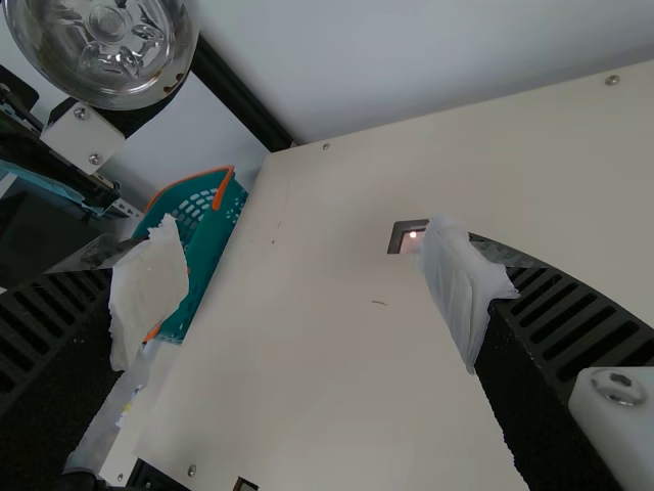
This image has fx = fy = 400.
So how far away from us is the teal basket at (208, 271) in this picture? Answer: ~29.5 inches
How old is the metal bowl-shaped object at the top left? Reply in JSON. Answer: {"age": null, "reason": "can't tell from the photo"}
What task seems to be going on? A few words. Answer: Unclear; the gripper appears empty
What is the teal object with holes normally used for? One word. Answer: Storage
